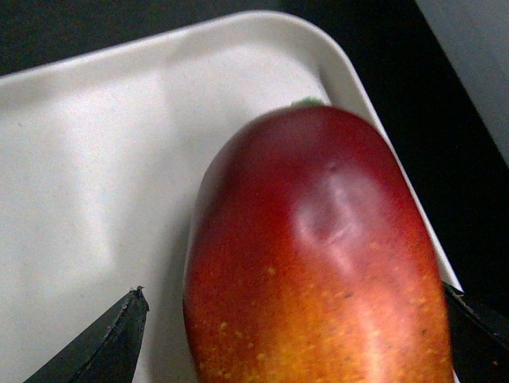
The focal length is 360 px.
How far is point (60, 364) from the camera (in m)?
0.070
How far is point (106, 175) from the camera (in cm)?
12.2
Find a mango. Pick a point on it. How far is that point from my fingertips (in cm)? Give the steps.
Where the fingertips would meet: pixel (284, 293), depth: about 10.0 cm
Mango: pixel (317, 276), depth: about 6.7 cm
Ahead = object depth - fingertip depth = 6.7 - 10.0 = -3.3 cm
Right of the fingertips: about 0.3 cm
Down from the fingertips: about -1.1 cm
Straight-line distance = sqrt(ahead^2 + right^2 + down^2) = sqrt((-3.3)^2 + 0.3^2 + (-1.1)^2) = 3.5 cm
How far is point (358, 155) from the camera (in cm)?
7.6
